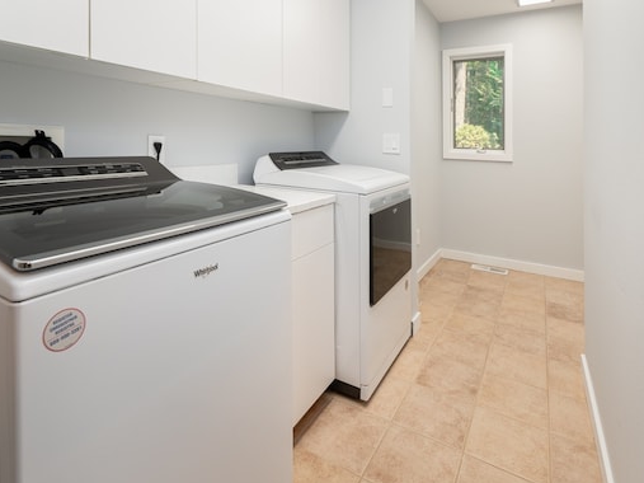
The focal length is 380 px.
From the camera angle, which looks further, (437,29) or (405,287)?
(437,29)

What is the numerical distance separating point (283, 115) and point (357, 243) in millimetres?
1021

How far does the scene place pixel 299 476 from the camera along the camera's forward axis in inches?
56.7

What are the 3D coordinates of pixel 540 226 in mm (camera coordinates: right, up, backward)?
(2078, 139, -3500)

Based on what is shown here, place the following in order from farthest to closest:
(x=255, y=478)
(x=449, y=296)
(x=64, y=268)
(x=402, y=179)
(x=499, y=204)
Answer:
1. (x=499, y=204)
2. (x=449, y=296)
3. (x=402, y=179)
4. (x=255, y=478)
5. (x=64, y=268)

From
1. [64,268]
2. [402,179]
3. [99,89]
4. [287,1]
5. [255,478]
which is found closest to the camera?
[64,268]

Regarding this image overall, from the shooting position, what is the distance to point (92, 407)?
0.66 meters

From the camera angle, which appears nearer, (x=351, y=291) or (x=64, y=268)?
(x=64, y=268)

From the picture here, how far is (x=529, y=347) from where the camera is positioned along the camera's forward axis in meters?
2.28

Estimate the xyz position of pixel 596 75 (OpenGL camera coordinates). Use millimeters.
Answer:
(1124, 679, -1478)

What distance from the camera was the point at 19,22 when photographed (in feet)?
2.88

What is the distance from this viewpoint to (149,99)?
151 cm

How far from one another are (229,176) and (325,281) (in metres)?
0.72

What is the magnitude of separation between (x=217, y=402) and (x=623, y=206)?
1242 millimetres

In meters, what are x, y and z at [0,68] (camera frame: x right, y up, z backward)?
(-0.89, 0.48, -1.09)

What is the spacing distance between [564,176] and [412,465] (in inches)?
118

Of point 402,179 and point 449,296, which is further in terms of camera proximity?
point 449,296

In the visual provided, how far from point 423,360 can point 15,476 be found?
6.34ft

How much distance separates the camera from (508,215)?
3650 mm

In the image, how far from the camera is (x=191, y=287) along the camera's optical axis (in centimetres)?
83

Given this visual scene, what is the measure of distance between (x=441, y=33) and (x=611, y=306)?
3376 mm

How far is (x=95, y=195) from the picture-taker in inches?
42.5

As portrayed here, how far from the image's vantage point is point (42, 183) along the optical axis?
1.04 m
